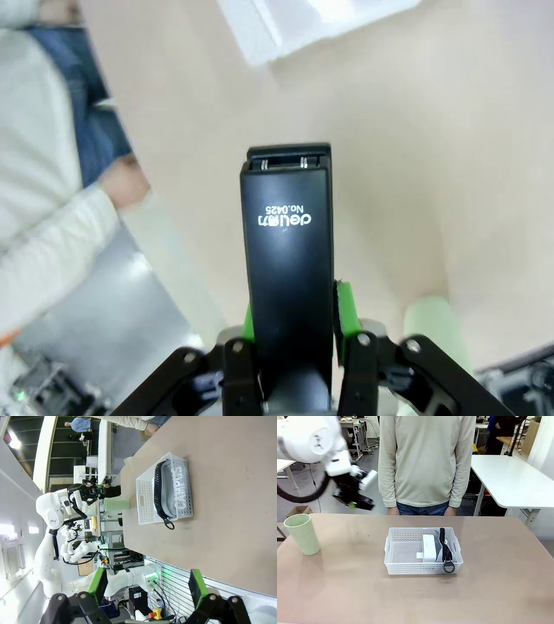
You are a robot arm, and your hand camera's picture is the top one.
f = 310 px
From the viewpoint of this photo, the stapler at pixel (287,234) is 10.1 cm away.
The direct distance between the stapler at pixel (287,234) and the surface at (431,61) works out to 27.1 cm.
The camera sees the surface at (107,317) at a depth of 214.0 cm.
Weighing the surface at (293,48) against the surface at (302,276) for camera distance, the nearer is the surface at (302,276).
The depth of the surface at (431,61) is 25.9 cm.
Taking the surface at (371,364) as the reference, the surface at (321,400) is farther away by 2.6 cm.
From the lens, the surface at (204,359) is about 10.1 cm away.
